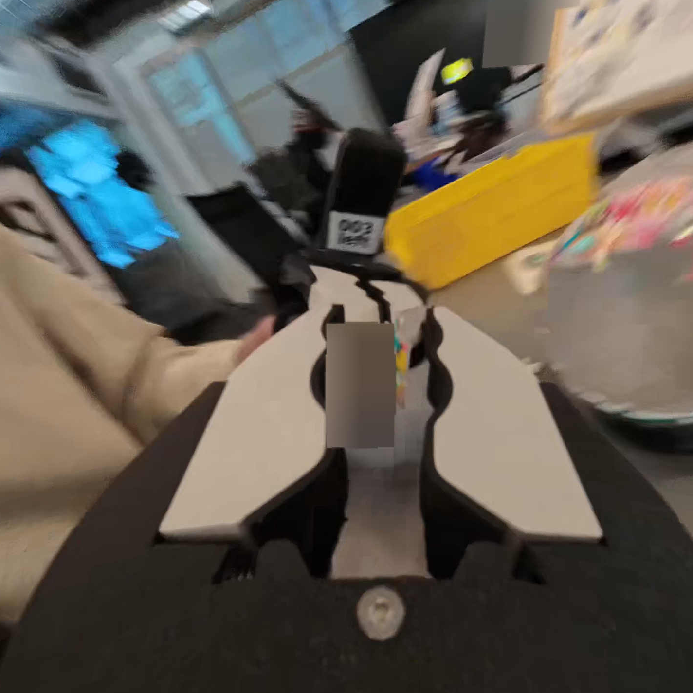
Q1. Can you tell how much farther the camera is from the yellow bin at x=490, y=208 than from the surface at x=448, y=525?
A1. approximately 44.9 cm

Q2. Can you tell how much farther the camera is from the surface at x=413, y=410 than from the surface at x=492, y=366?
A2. approximately 25.3 cm

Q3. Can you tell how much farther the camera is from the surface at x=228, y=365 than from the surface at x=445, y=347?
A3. approximately 29.4 cm

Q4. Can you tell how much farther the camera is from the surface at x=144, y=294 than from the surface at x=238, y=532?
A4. approximately 448.5 cm

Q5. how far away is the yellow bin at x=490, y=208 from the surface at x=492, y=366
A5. approximately 49.6 cm

